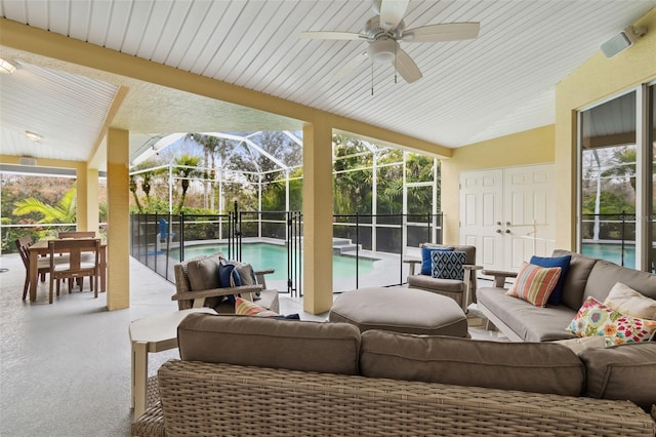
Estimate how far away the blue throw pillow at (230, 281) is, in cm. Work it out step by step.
Edge pixels: (219, 261), (235, 301)
Real size ≈ 38.2 cm
Size in the image = √((235 - 219)² + (301 - 261)²) = 43 px
Focal length ≈ 320 px
Depth = focal length × real size / size in the image = 320 × 38.2 / 43 = 284.3 cm
